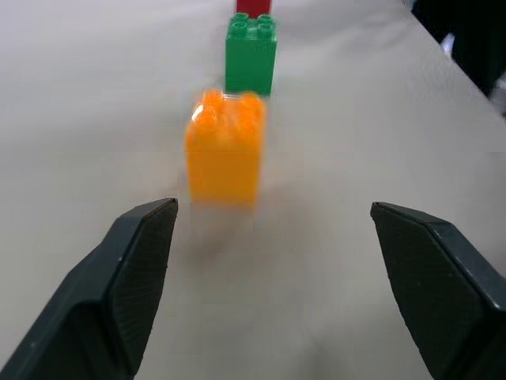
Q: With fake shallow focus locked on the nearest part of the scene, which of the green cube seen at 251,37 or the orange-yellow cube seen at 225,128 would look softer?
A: the green cube
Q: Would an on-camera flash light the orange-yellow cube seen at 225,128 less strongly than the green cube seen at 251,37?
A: no
